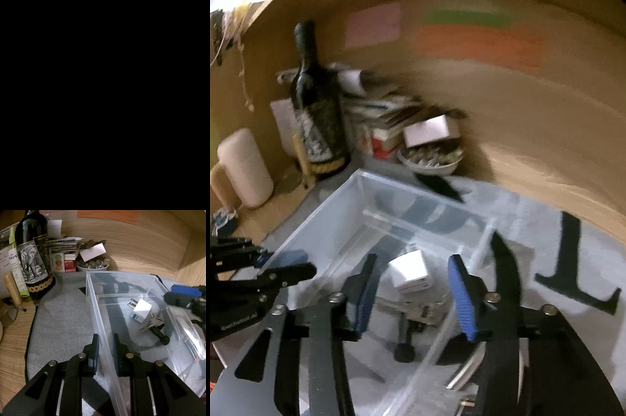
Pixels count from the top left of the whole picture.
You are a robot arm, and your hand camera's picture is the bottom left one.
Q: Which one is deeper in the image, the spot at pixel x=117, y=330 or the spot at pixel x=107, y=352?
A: The spot at pixel x=117, y=330.
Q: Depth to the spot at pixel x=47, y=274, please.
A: 16.7 cm.
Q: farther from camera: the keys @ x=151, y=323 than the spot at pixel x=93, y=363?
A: Yes.
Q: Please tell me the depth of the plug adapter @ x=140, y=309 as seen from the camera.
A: 17.7 cm.
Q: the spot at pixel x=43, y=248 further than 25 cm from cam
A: No.
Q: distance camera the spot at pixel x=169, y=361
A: 14.3 cm.
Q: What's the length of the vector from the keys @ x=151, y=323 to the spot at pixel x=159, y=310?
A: 8.1 cm.
